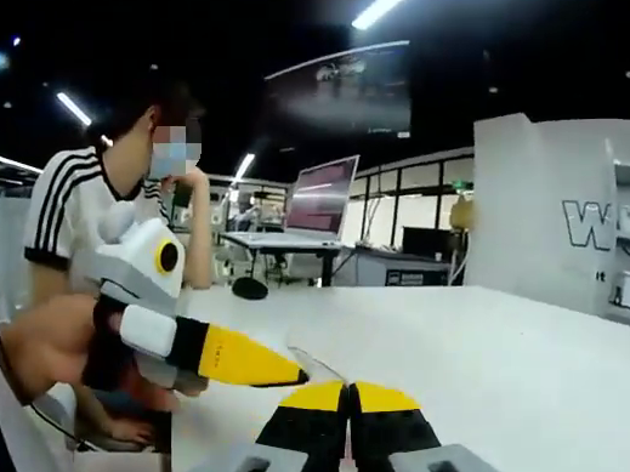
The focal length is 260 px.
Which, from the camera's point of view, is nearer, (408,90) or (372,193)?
(408,90)

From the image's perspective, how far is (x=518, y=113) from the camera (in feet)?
6.599

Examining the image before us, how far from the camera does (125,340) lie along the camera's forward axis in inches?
3.82

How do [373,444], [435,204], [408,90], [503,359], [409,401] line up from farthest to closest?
[435,204]
[408,90]
[503,359]
[409,401]
[373,444]

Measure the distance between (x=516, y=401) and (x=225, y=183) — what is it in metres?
6.197

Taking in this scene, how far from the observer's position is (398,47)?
58.6 cm

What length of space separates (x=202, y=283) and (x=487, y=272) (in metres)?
2.771

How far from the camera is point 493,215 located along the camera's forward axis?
231.4cm

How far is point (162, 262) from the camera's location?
16.6cm

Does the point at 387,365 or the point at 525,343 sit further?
the point at 525,343

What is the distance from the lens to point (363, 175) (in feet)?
17.252

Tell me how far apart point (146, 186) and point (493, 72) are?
288.6cm

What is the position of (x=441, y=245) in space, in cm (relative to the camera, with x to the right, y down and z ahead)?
(139.3, 8.5, 260.7)

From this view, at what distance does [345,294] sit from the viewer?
66.8cm

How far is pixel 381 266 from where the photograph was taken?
90.49 inches

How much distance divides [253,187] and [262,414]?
18.632 ft

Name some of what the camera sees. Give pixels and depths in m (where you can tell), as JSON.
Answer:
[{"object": "white table", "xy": [569, 375]}, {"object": "bag", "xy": [317, 364], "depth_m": 0.277}, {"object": "seated person", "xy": [84, 205]}]

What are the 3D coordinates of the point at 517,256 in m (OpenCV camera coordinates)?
(2.074, 0.155, 2.041)
